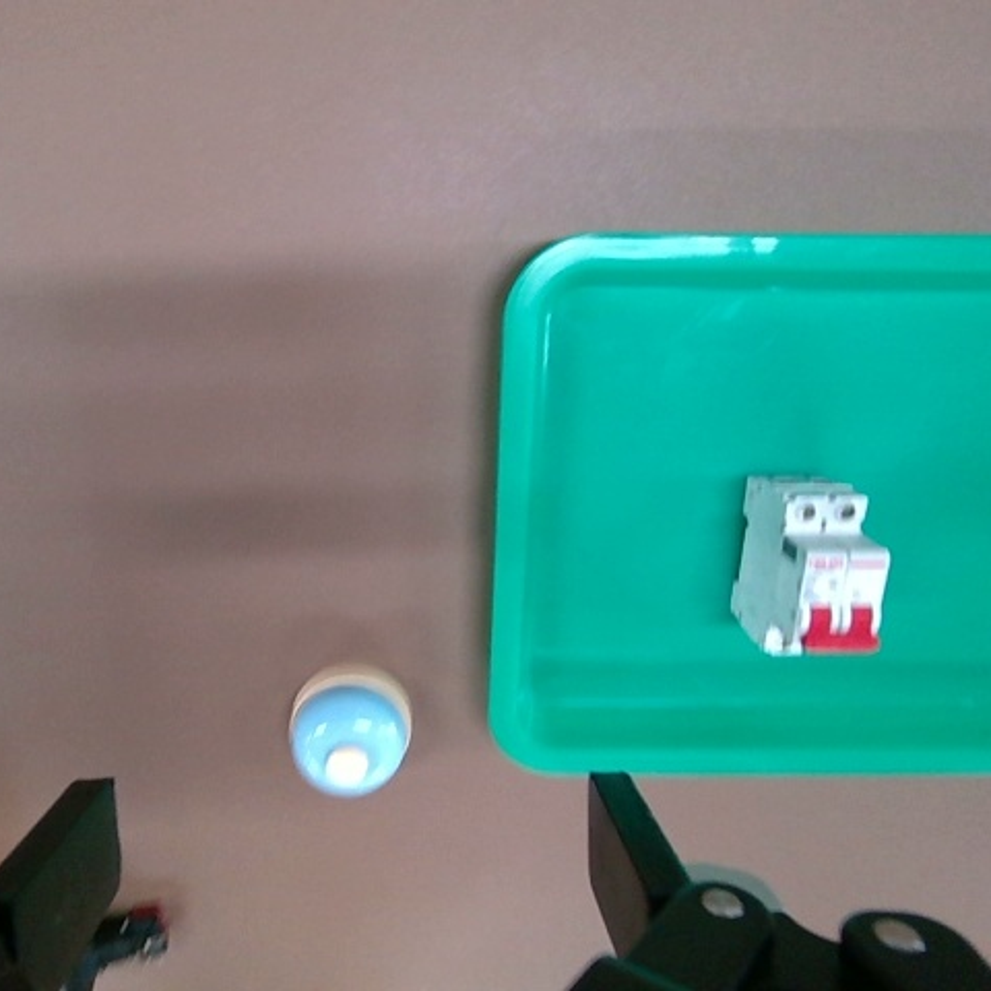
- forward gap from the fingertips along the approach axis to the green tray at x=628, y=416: 225 mm.
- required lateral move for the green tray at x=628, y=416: Right.
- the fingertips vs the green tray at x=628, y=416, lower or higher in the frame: Lower.
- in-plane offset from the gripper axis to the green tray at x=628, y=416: Right by 119 mm; up by 73 mm.
